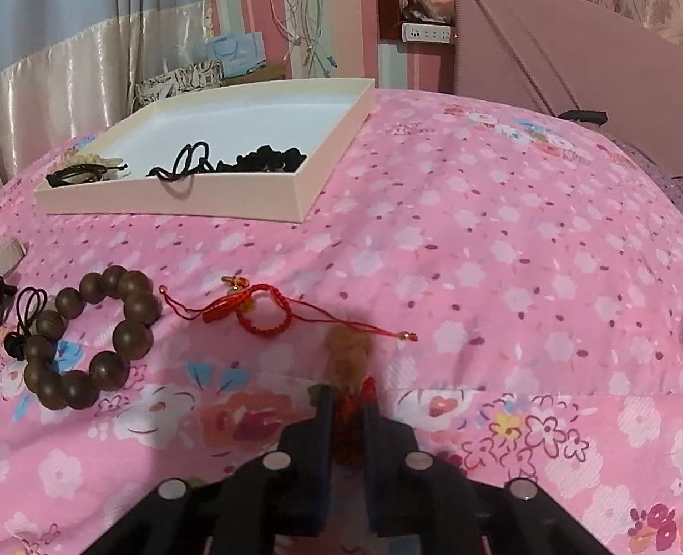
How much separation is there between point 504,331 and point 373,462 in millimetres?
91

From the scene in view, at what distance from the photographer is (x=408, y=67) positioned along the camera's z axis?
2.957ft

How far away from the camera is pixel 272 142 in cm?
31.7

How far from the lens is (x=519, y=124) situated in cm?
30.3

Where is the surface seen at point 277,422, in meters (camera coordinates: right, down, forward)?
(-0.024, 0.052, 0.116)

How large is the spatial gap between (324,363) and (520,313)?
0.09m

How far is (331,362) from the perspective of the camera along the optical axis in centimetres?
13.3

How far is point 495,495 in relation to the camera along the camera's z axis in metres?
0.06

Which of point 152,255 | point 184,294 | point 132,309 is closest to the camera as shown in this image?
point 132,309

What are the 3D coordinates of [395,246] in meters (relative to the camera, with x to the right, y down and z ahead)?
(0.028, -0.016, 0.176)

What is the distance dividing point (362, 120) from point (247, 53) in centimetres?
85.5

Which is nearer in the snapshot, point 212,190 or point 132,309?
point 132,309

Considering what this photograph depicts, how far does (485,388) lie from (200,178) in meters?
0.19

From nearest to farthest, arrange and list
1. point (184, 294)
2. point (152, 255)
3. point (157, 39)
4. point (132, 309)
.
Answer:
point (132, 309) → point (184, 294) → point (152, 255) → point (157, 39)

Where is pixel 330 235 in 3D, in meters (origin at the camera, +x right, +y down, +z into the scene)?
(-0.006, -0.024, 0.190)

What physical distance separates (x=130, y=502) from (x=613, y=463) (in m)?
0.19

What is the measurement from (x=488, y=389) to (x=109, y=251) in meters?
0.25

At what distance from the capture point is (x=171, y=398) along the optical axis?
0.12 m

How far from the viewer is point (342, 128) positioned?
246 millimetres

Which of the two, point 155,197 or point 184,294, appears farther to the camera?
point 155,197

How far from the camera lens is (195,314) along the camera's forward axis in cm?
15.7

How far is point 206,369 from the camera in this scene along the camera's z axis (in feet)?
0.44
